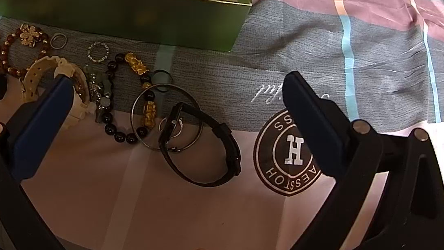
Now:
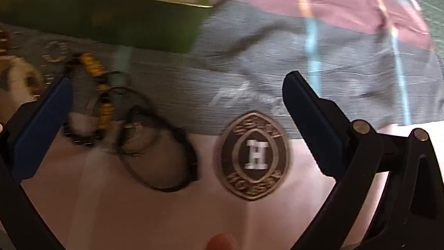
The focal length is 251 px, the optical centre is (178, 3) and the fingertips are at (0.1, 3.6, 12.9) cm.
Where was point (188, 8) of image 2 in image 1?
[229, 7]
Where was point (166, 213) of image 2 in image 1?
[206, 208]
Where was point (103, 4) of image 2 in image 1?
[144, 4]
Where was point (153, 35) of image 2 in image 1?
[194, 34]
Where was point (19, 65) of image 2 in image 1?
[62, 66]
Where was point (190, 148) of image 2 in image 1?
[231, 144]
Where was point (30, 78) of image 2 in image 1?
[74, 78]
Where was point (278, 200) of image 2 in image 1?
[314, 195]
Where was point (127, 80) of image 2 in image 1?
[170, 79]
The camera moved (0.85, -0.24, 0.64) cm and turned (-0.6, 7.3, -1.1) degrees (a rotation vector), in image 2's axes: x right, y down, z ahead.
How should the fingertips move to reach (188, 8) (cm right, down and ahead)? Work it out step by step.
Match in image 1: (229, 7)
Lens distortion: too large to triangulate
Depth ≈ 18.1 cm
Right of the camera = (x − centre x) × depth ÷ focal length = (188 − 178) × 18.1 ÷ 251 = 0.7 cm
Down from the camera = (y − centre y) × depth ÷ focal length = (8 − 3) × 18.1 ÷ 251 = 0.4 cm
From the fingertips = (right, down, depth) − fingertips = (0.7, 0.4, 18.1) − (0.1, 3.6, 12.9) = (0.6, -3.2, 5.2) cm
If I closed now, would that point be between the fingertips? no
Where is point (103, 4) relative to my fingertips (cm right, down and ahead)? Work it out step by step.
Match in image 1: (144, 4)
Lens distortion: too large to triangulate
Depth ≈ 18.0 cm
Right of the camera ≈ -5.6 cm
Down from the camera ≈ 0.1 cm
From the fingertips = (right, down, depth) − fingertips = (-5.6, 0.1, 18.0) − (0.1, 3.6, 12.9) = (-5.7, -3.5, 5.1) cm
If I closed now, would that point be between the fingertips? no
